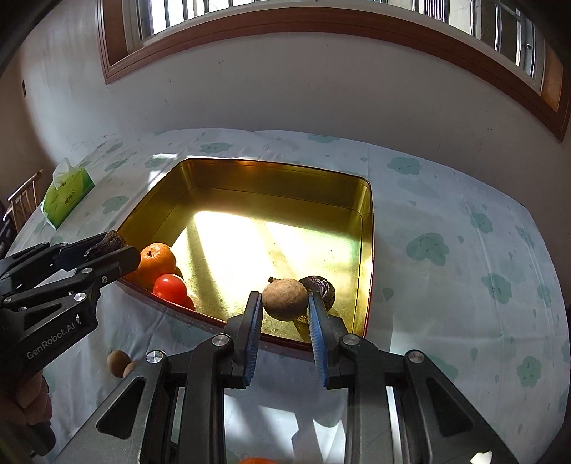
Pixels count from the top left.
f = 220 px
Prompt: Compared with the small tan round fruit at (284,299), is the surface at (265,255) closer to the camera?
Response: No

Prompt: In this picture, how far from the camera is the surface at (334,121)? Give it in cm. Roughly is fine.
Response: About 46 cm.

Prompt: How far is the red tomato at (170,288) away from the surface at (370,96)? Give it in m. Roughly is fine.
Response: About 0.51 m apart.

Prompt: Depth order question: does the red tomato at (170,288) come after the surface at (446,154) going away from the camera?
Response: No

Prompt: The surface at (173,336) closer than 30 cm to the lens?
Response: Yes

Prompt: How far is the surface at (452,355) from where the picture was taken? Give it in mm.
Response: Roughly 138 mm from the viewpoint.

